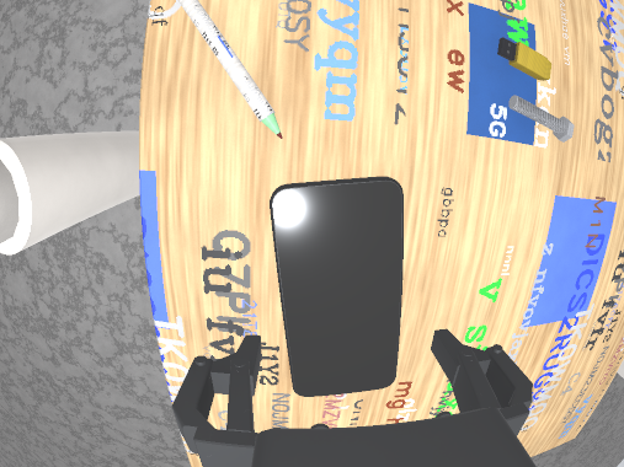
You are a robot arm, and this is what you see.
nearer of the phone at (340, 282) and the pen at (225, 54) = The pen.
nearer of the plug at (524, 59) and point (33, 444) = The plug at (524, 59).
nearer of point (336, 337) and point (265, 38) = Point (265, 38).
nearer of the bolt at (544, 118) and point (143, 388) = The bolt at (544, 118).
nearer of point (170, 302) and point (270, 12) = Point (270, 12).
